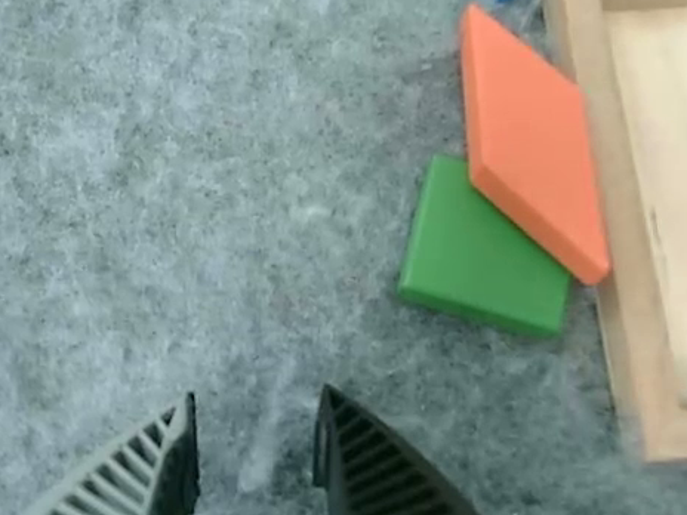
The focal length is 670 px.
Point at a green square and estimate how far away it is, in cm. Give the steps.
Pixel: (473, 267)
Endpoints: (414, 224), (562, 266)
Span in the image = √((562 - 414)² + (266 - 224)²) = 154 px
Physical span ≈ 3.3 cm
Distance from the camera = focal length × physical span / span in the image = 670 × 3.3 / 154 = 14.4 cm
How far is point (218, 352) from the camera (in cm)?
15.3
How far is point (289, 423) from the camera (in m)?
0.15
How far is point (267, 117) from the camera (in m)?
0.16
